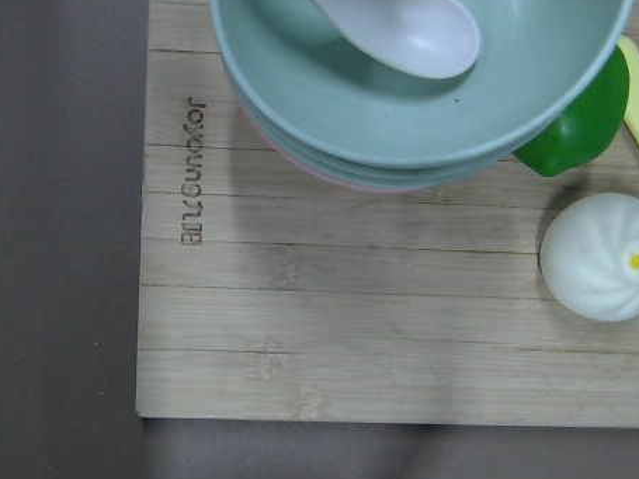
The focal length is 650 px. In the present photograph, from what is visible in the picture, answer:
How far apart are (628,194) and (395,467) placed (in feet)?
0.594

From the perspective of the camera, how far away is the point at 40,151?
31.5cm

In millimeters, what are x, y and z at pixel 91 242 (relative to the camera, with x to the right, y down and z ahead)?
(-113, 1, 318)

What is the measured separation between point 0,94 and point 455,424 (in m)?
0.279

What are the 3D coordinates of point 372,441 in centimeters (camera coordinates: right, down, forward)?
(2.7, 10.3, 33.2)

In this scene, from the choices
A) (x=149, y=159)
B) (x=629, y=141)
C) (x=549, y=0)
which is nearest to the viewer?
(x=549, y=0)

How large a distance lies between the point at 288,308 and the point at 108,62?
15.1 cm

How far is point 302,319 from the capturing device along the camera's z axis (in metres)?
0.319

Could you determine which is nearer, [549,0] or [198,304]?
[549,0]

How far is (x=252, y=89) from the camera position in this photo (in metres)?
0.219

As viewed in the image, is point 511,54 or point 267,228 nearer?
point 511,54

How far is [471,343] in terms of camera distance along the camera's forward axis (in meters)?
0.328

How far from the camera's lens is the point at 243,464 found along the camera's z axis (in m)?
0.327

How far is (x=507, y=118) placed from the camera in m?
0.231

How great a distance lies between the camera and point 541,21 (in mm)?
244

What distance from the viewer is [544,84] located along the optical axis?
227 mm

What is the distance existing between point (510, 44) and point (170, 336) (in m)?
0.200

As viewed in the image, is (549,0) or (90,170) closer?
(549,0)

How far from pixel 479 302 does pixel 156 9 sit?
0.701 ft

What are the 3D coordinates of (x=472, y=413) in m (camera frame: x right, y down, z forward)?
(0.076, 0.087, 0.329)

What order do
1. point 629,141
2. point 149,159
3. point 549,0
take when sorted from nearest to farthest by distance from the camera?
point 549,0, point 149,159, point 629,141

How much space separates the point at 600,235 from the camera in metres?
0.301
